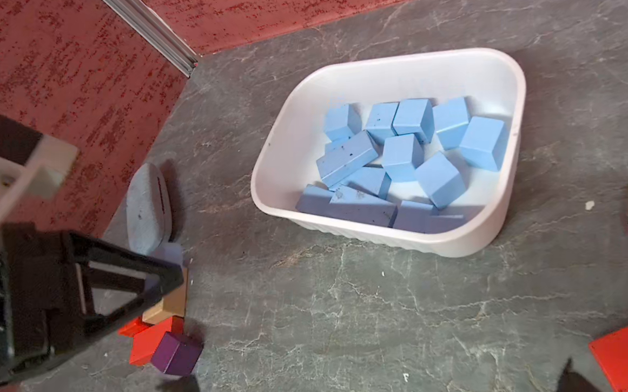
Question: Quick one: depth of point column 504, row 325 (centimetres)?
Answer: Around 24.1 cm.

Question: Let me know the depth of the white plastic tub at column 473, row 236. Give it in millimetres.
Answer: 231 mm or so.

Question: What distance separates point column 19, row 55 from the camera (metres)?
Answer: It's 0.623 m away.

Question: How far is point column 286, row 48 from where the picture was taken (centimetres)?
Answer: Estimated at 59.1 cm.

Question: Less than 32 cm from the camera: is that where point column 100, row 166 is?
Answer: No.

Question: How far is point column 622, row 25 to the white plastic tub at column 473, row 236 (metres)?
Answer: Close to 0.242 m.

